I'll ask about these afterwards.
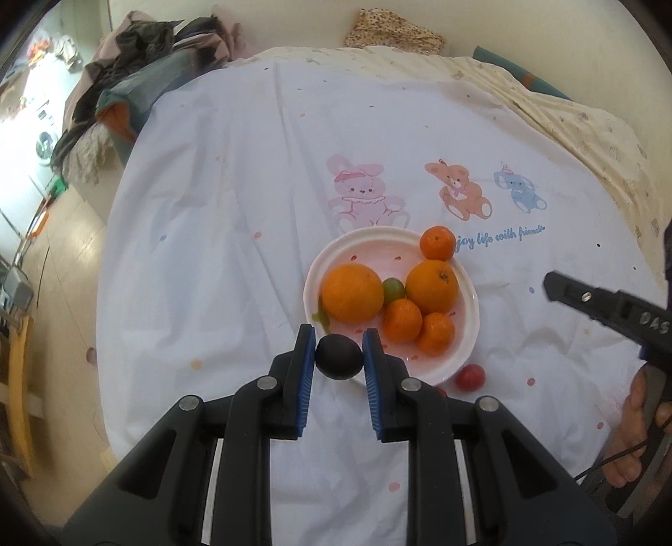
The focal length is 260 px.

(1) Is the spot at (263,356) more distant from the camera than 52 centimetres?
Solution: no
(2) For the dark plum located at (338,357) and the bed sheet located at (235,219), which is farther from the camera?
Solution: The bed sheet is the more distant one.
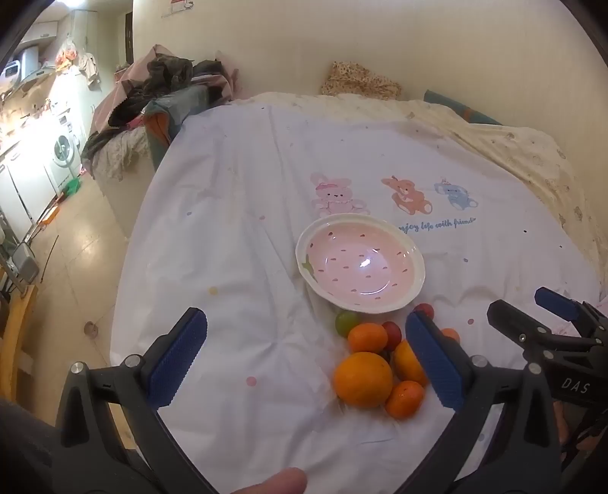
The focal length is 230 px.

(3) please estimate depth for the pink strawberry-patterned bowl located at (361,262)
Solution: It's about 36.7 centimetres away.
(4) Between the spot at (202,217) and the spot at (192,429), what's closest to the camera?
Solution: The spot at (192,429) is closest.
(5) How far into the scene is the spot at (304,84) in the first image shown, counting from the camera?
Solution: That's 52.7 centimetres.
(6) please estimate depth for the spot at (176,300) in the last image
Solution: Estimated at 25.6 centimetres.
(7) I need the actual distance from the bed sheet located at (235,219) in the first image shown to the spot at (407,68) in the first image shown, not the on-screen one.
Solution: They're about 91.9 centimetres apart.
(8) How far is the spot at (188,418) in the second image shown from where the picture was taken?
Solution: 16.1 centimetres or so.
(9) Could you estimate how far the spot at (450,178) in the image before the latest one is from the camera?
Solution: Roughly 40.3 centimetres.
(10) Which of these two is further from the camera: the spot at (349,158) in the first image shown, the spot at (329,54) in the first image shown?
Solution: The more distant is the spot at (329,54) in the first image shown.
